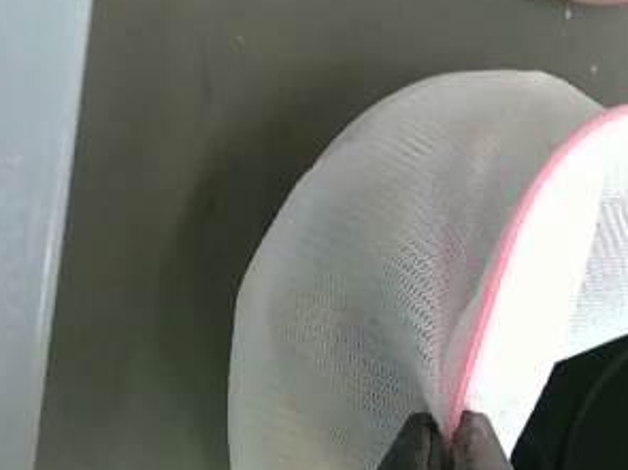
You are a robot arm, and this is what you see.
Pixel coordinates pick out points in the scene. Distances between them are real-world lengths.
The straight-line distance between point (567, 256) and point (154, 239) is 0.10 meters.
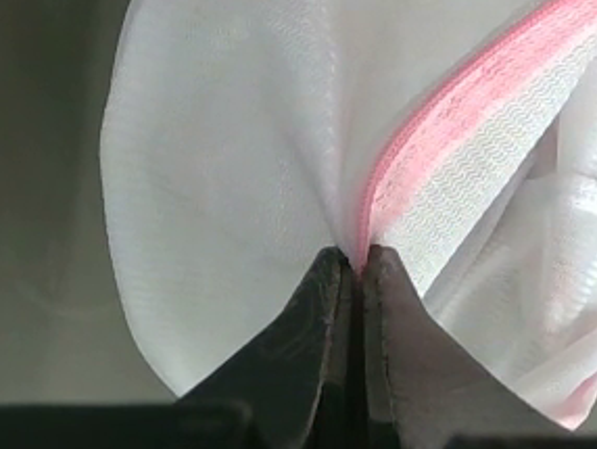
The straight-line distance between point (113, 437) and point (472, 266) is 0.19 meters.
